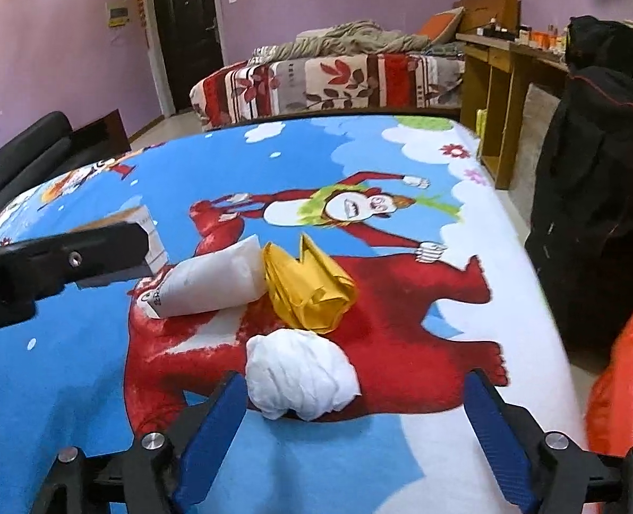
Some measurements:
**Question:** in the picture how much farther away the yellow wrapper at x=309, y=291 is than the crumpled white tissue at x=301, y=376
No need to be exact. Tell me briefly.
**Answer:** 32 millimetres.

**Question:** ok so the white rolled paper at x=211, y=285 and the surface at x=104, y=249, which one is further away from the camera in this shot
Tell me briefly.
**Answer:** The more distant is the white rolled paper at x=211, y=285.

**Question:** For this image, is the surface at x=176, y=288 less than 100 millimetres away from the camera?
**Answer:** Nope.

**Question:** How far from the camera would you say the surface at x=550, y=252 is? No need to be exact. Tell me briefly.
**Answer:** About 727 millimetres.

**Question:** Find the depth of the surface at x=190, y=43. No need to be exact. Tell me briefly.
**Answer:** Approximately 3195 millimetres.

